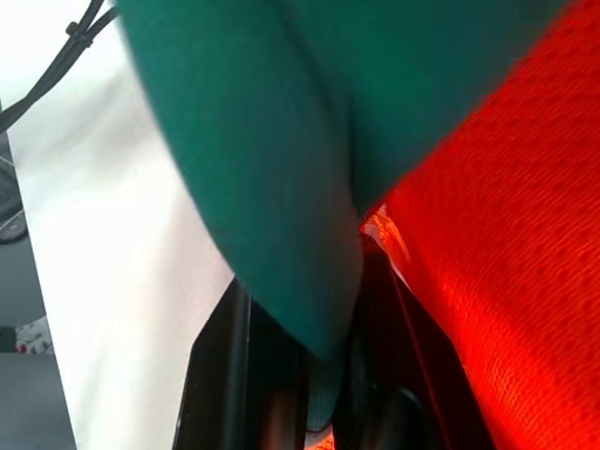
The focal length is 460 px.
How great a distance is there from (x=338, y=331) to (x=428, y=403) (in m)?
0.01

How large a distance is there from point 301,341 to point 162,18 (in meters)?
0.04

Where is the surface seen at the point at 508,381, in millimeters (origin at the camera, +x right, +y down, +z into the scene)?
(55, 42, 125)

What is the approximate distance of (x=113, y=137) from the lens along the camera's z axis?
1.070 ft

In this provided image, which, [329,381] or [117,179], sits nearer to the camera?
[329,381]

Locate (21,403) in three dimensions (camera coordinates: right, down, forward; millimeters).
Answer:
(-218, 140, 348)

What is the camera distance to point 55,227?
0.29 m

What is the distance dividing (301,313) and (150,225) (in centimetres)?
23.9

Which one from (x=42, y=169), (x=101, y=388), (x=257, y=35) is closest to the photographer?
(x=257, y=35)

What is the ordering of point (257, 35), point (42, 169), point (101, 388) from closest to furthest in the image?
point (257, 35)
point (101, 388)
point (42, 169)

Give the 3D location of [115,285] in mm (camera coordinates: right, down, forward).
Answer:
(-107, 35, 263)

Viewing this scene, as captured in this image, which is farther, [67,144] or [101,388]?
[67,144]

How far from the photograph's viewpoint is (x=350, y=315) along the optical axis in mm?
67

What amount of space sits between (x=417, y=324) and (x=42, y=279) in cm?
26.0

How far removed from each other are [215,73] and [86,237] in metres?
0.26

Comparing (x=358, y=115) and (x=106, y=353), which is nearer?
(x=358, y=115)

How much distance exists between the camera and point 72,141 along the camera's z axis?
33.1 centimetres

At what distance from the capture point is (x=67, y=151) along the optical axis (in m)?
0.33

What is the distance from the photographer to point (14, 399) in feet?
1.13

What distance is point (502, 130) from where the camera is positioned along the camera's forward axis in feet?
0.33

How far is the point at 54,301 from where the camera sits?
10.05 inches

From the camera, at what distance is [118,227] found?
0.936 feet

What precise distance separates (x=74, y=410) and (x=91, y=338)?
3.7cm
